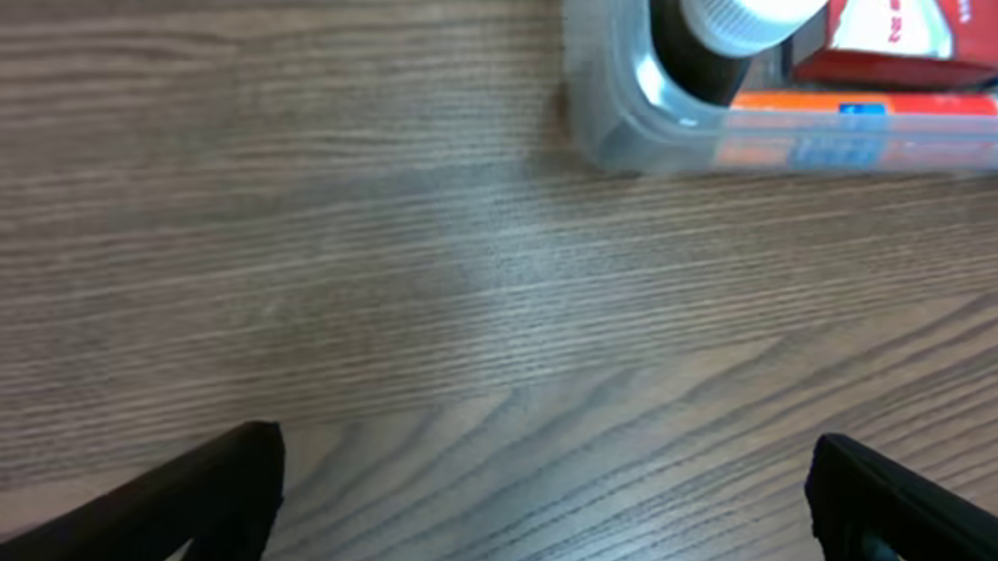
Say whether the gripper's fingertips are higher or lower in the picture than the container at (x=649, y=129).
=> In the picture, the gripper's fingertips appear lower than the container at (x=649, y=129).
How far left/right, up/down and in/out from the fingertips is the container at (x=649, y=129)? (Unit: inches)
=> The move is 1.1 inches right, 1.6 inches up and 2.6 inches forward.
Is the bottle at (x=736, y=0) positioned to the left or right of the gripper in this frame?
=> Right, no doubt.
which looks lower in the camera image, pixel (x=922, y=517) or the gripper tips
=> Pixel (x=922, y=517) is lower in the camera image.
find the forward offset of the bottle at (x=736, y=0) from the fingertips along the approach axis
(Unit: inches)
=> About 2.3 inches along the axis.
